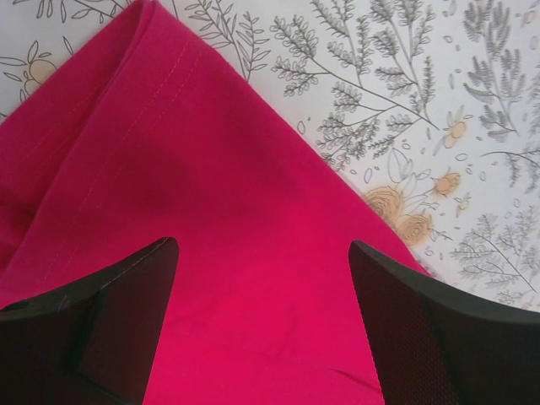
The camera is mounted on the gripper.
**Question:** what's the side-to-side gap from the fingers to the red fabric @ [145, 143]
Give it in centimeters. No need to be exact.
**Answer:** left: 5 centimeters

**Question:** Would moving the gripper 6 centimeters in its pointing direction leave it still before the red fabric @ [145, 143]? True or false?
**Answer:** false

